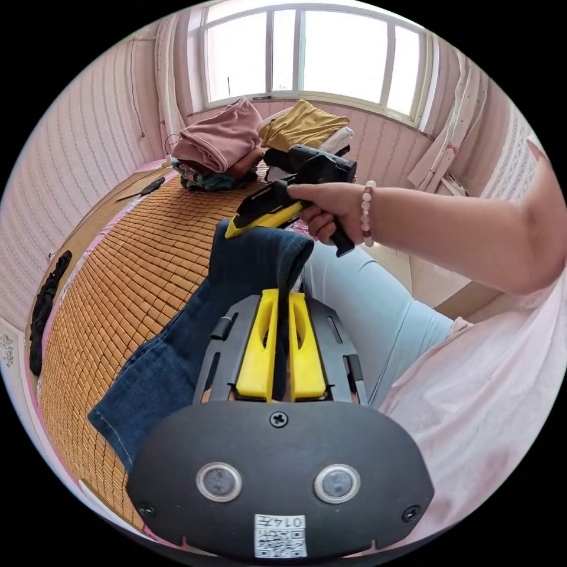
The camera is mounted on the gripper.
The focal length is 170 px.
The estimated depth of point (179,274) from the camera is 47 cm.
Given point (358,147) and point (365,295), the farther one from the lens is point (358,147).
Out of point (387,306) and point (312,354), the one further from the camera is point (387,306).
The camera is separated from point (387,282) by 32 cm.
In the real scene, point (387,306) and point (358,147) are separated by 179 cm, point to point.
